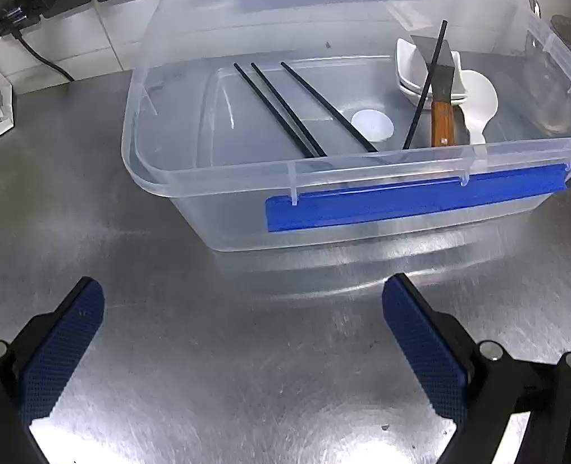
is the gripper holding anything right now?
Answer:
No, the fingers are open and empty.
Is the surface at (433, 191) more in the foreground than the wood-handled scraper located at (442, 110)? (yes/no)
Answer:
Yes.
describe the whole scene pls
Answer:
A scratched, shiny metal surface fills most of the view, with a clear plastic bin at the top that has a blue strip along its front. Inside the bin are several thin black sticks, some white plastic items and a tool with a wooden handle. Two dark blue gripper fingers come in from the left and right edges, and a white tiled wall shows at the back.
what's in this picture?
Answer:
A clear plastic bin holding thin black sticks, white plastic pieces and a wood-handled tool sits on a metal surface, with two dark gripper fingers in front of it.
